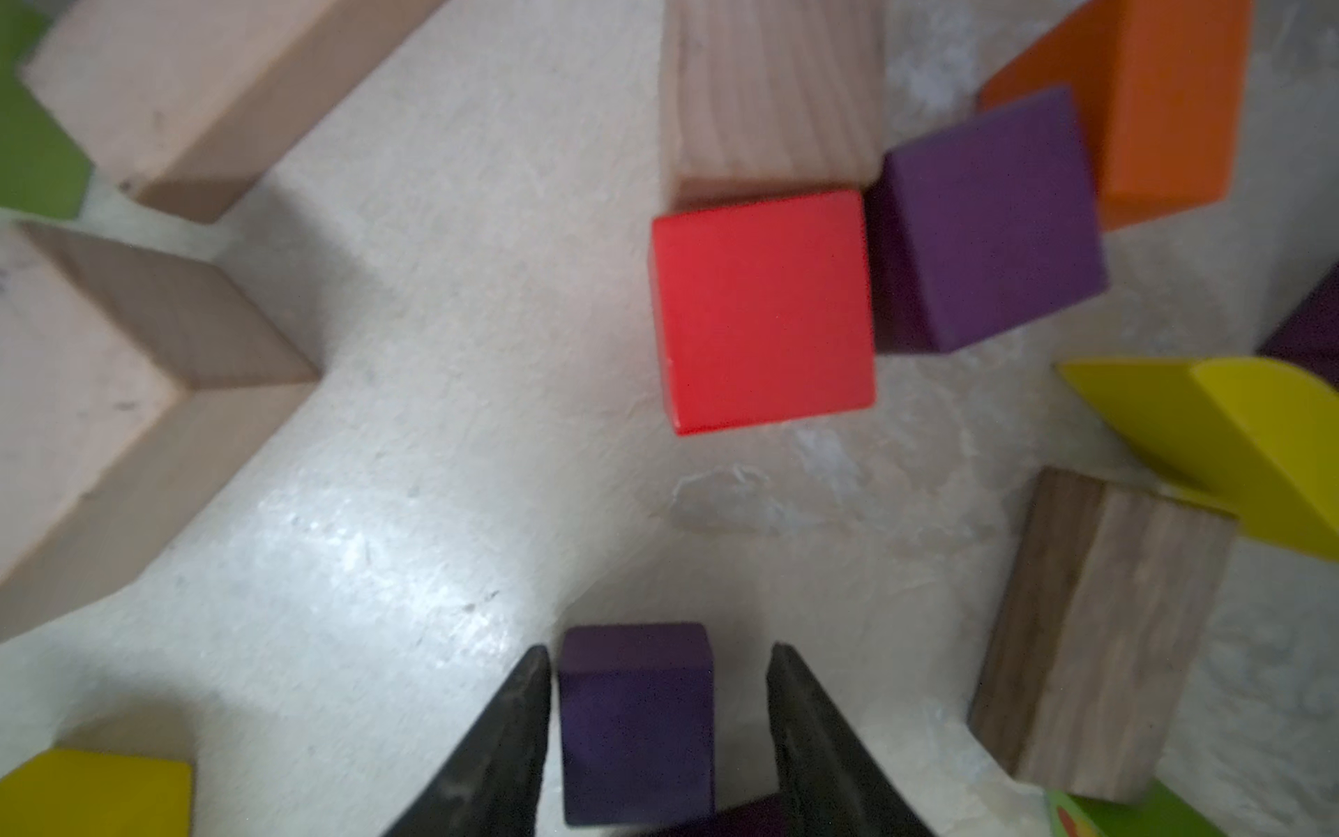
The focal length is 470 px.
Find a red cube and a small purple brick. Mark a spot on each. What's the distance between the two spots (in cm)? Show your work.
Red cube: pixel (761, 312), depth: about 6.8 cm
Small purple brick: pixel (632, 716), depth: about 8.7 cm
Offset across the image: about 6.9 cm
Depth offset = 8.7 - 6.8 = 1.9 cm
Distance = sqrt(offset across the image^2 + depth offset^2) = sqrt(6.9^2 + 1.9^2) = 7.2 cm
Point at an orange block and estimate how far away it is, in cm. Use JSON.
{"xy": [1159, 109], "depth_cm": 6.9}
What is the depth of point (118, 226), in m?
0.089
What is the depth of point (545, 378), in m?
0.096
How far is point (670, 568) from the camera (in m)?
0.102
